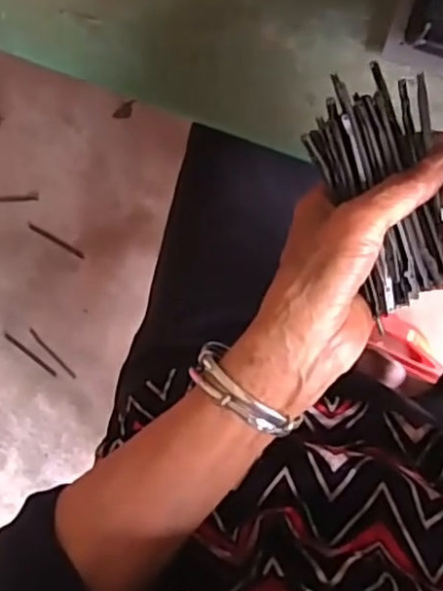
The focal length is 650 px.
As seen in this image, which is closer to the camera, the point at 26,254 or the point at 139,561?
the point at 139,561

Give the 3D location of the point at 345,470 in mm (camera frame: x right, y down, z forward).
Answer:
(74, 104, 404)

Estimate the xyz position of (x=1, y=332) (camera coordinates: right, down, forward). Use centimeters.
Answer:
(-35.8, 5.7, 105.5)

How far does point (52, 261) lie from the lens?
1038mm

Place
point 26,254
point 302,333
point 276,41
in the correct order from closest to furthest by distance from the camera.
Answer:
1. point 302,333
2. point 276,41
3. point 26,254

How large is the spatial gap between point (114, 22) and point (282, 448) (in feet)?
0.997

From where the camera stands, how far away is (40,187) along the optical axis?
1.030 meters

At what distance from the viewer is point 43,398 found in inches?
42.41

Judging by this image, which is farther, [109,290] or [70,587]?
[109,290]

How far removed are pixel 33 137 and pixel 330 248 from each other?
83.0 cm

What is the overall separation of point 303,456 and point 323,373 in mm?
104

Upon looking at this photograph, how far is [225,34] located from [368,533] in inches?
12.98

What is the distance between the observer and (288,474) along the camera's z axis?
40.5 cm

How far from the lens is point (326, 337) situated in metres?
0.318

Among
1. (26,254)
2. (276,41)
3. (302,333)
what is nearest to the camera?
(302,333)

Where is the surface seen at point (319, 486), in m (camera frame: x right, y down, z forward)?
(0.058, 0.112, 0.402)

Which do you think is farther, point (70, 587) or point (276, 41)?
point (276, 41)

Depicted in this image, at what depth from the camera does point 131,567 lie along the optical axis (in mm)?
336

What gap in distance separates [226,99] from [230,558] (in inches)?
11.30

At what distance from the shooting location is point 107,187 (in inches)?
40.65

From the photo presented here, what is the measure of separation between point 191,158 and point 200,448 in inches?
11.93

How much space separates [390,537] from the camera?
0.382 meters

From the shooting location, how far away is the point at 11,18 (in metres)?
0.432
